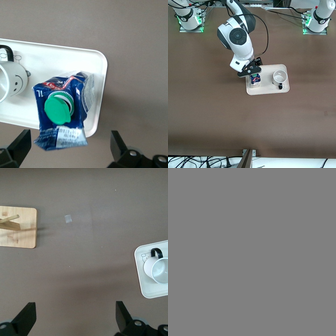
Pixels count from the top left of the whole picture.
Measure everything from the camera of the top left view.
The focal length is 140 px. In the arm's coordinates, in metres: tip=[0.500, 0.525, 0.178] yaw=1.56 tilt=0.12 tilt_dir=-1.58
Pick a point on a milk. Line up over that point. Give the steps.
Milk: at (62, 112)
Where the gripper would land: (72, 133)
Offset right in the image: about -0.004 m
Offset up in the image: about 0.035 m
Image right, in the arm's axes = (cos(yaw), sin(yaw)) = (cos(1.56), sin(1.56)) = (0.011, 1.000)
Image up, in the arm's axes = (-sin(yaw), cos(yaw)) = (-1.000, 0.011)
Move = offset right * image right + offset up * image up = -0.004 * (0.011, 1.000) + 0.035 * (-1.000, 0.011) = (-0.035, -0.004) m
Target = tip + move = (0.500, 0.525) + (-0.035, -0.004) = (0.465, 0.521) m
Length of the move = sqrt((-0.035)^2 + (-0.004)^2) = 0.035 m
Lined up to begin with (within 0.02 m)? 0.035 >= 0.02, so no
